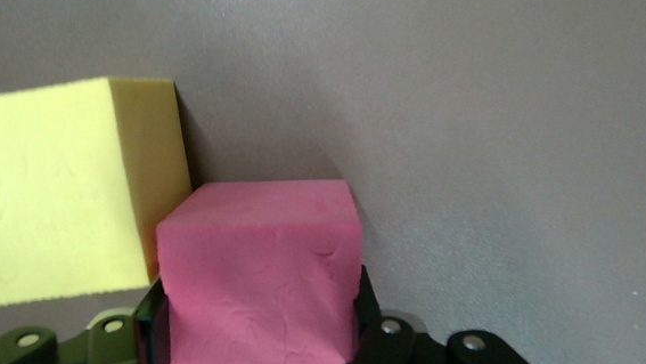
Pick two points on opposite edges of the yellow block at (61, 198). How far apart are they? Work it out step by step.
Actual size ≈ 6.1 cm
Opposite edges: (44, 88), (76, 294)
Size in the image = √((76 − 44)² + (294 − 88)²) = 208 px
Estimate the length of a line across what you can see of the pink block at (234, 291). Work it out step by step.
Actual size ≈ 5.5 cm
Opposite edges: (166, 291), (357, 291)
Size in the image = 357 − 166 = 191 px
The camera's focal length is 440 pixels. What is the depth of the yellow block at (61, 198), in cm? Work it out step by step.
Depth = focal length × actual size / size in the image = 440 × 6.1 / 208 = 12.9 cm
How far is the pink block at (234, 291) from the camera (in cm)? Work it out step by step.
Depth = focal length × actual size / size in the image = 440 × 5.5 / 191 = 12.7 cm
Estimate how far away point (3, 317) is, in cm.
19.8
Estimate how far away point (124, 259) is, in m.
0.128
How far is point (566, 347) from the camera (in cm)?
18.7
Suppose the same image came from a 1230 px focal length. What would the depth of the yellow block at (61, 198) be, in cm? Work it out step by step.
Depth = focal length × actual size / size in the image = 1230 × 6.1 / 208 = 36.1 cm
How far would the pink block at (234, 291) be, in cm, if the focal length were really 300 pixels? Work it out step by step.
Depth = focal length × actual size / size in the image = 300 × 5.5 / 191 = 8.6 cm
